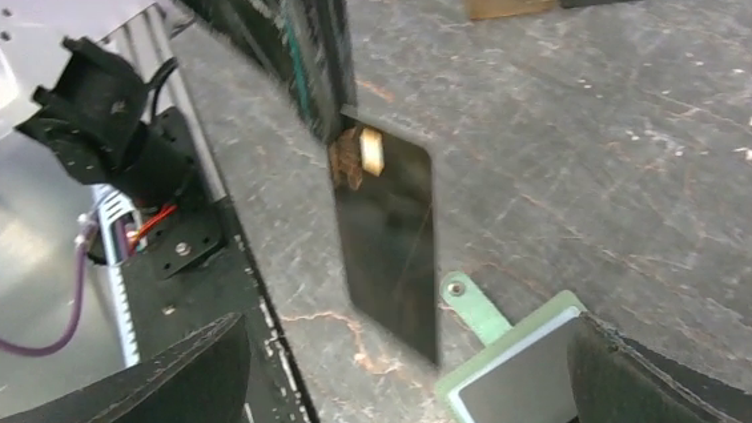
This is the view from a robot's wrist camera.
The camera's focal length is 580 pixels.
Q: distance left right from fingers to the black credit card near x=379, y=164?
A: 8 mm left.
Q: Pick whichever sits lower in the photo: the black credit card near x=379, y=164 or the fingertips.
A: The fingertips.
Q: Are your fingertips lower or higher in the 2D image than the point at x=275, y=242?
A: Lower.
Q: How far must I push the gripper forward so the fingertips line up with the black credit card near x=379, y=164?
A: 47 mm.
